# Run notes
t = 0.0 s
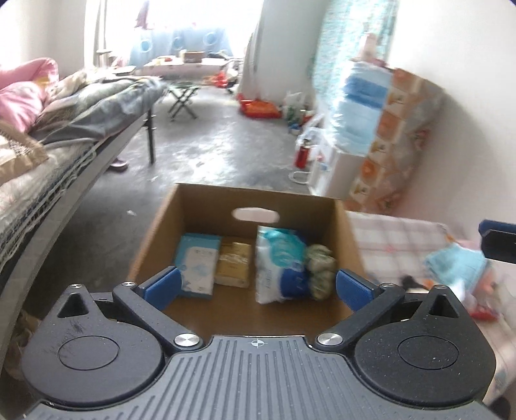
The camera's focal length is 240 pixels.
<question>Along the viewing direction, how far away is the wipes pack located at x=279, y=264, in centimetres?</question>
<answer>34.6 centimeters</answer>
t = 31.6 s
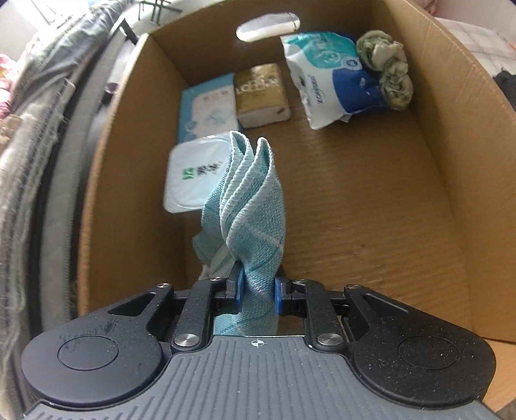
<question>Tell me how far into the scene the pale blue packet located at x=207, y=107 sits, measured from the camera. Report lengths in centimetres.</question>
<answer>24.6 centimeters</answer>
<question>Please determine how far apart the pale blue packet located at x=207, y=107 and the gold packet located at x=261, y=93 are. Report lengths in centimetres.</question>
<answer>6.1 centimeters</answer>
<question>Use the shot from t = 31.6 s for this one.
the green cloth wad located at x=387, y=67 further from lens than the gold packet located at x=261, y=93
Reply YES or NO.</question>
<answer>NO</answer>
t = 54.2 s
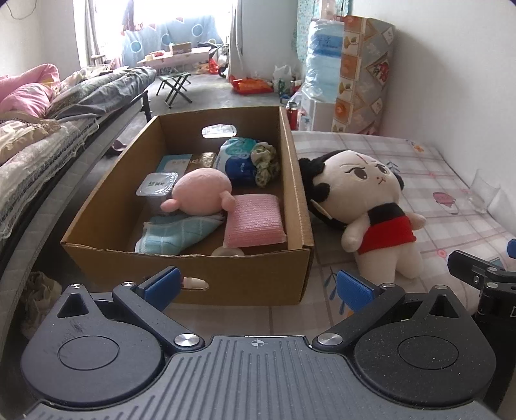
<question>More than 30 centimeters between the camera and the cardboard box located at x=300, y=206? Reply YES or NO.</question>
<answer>NO</answer>
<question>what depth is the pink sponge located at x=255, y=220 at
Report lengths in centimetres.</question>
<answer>33.0 centimeters</answer>
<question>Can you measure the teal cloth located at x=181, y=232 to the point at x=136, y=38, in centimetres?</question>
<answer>404.2 centimeters</answer>
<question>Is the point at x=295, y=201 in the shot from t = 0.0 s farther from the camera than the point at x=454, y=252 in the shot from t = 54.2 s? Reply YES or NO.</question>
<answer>YES</answer>
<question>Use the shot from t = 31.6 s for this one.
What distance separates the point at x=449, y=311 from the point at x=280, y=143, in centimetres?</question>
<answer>22.0 centimeters</answer>
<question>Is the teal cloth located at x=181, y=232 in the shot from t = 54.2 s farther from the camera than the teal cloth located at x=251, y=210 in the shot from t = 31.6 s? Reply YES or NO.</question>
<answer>YES</answer>
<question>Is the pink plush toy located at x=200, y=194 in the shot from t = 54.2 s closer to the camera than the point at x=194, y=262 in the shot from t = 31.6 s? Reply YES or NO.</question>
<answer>NO</answer>
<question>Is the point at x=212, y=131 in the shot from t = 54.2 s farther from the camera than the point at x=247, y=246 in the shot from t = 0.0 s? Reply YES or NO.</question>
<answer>YES</answer>
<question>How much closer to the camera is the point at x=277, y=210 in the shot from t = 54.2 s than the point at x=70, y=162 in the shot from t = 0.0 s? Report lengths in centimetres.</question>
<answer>11.5 centimeters</answer>
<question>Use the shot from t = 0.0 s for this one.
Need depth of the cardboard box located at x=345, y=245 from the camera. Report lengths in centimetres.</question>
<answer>33.0 centimeters</answer>
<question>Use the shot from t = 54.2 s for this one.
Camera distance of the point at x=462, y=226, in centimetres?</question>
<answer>34.9 centimeters</answer>
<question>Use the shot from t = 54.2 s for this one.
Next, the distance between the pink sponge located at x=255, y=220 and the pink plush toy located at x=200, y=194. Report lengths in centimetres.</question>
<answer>8.6 centimeters</answer>
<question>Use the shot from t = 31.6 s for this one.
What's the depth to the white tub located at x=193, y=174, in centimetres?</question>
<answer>17.6 centimeters</answer>
